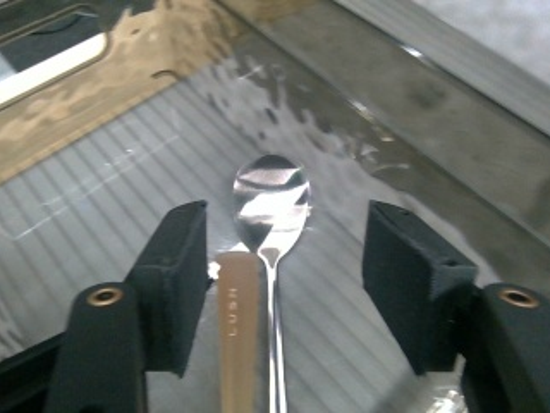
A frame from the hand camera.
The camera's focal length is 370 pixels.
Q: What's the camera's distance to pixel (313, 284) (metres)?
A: 0.183 metres
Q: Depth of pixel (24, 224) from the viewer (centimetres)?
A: 18.3 centimetres
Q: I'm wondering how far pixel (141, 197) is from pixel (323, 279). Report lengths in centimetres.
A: 10.4 centimetres
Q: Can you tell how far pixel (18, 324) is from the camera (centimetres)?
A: 16.1 centimetres
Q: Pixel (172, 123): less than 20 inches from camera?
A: yes
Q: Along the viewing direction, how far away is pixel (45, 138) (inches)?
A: 7.9 inches
